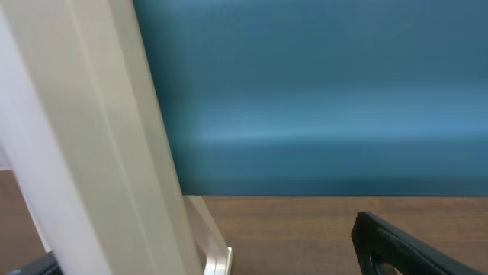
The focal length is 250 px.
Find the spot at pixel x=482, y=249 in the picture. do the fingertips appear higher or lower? higher
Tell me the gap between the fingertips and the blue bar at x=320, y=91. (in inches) 2.3
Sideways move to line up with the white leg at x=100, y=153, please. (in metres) left: 0.029
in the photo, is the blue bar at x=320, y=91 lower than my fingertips no
